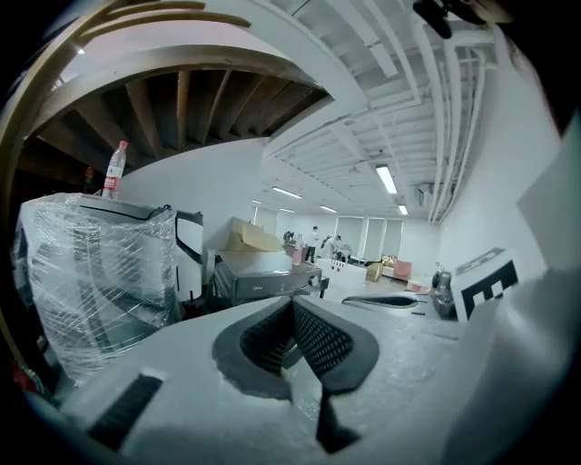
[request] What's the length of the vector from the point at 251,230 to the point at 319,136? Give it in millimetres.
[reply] Close to 1793 millimetres.
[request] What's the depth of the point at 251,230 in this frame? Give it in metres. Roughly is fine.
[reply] I'd estimate 1.52 metres.
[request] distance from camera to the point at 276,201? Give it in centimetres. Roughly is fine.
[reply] It's roughly 560 centimetres from the lens.
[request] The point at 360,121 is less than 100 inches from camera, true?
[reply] Yes
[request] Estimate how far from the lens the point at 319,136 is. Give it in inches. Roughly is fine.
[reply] Maybe 76 inches.
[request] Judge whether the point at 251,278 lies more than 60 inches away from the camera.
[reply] No
